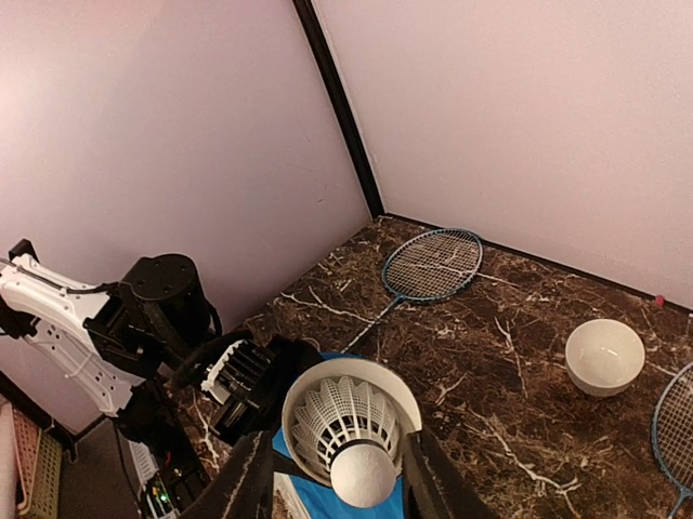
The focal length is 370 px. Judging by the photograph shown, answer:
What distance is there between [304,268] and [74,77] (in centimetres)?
71.0

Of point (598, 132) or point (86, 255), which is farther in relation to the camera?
point (86, 255)

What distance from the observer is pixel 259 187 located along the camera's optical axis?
2.707 feet

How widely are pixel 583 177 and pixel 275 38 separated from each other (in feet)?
2.289

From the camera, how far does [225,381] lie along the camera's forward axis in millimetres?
216

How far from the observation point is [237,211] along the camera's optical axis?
2.654ft

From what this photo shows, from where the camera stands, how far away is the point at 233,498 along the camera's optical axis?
0.063 m

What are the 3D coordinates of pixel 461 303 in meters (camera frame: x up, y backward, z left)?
(-0.079, -0.656, -0.231)

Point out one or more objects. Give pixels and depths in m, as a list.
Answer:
- shuttlecock (352,434): 0.153 m

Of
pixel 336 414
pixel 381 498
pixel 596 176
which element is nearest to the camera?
pixel 381 498

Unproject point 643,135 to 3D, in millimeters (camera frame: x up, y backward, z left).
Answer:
(184, -395, -453)

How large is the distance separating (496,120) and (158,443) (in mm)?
844

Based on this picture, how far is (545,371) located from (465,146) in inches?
17.82

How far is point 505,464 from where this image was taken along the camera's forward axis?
0.400 m

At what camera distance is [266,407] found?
0.881 feet

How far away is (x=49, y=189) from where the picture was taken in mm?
541

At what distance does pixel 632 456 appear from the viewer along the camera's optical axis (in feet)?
1.065

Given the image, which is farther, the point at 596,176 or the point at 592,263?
the point at 592,263
